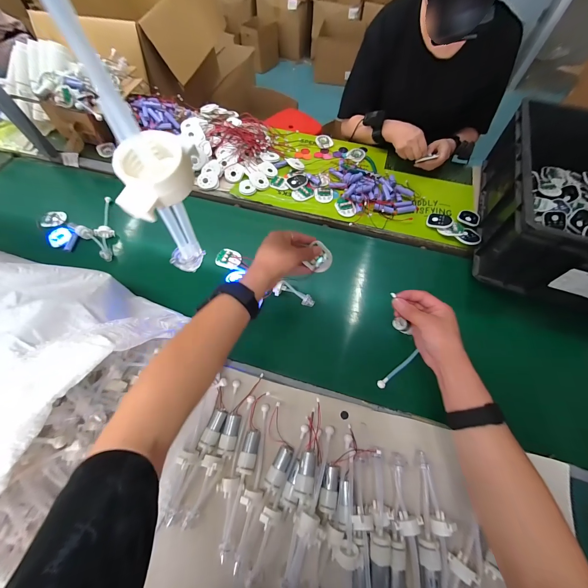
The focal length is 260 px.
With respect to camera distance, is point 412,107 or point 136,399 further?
point 412,107

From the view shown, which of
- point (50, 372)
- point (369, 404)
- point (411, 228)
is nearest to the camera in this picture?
point (50, 372)

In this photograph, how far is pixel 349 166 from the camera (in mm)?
773

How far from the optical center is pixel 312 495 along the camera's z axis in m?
0.377

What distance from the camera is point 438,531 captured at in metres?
0.366

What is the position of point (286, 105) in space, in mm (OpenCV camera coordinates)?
(-57, -1393, 1945)

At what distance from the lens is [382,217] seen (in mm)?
684

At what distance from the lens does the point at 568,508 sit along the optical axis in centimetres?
39.4

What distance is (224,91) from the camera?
1.778m

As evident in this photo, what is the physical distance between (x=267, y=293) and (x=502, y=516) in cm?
47.6

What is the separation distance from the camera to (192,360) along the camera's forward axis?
300 mm

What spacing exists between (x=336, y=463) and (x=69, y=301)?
0.499 metres

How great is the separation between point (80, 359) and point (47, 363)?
45 mm

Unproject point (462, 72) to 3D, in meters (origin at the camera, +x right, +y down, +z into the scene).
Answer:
(0.477, -0.626, 0.743)

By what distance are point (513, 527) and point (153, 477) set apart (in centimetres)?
40.0

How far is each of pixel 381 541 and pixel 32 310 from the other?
2.009ft

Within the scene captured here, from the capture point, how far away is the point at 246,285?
14.23 inches

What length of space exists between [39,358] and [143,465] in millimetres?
210

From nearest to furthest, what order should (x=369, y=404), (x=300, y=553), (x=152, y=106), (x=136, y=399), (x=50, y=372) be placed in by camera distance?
(x=136, y=399)
(x=50, y=372)
(x=300, y=553)
(x=369, y=404)
(x=152, y=106)

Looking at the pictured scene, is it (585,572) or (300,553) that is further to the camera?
(300,553)

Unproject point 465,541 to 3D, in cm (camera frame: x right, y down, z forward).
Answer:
(24.4, 35.2, 37.5)

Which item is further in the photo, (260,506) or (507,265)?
(507,265)

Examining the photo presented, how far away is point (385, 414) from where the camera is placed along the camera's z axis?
1.507 feet
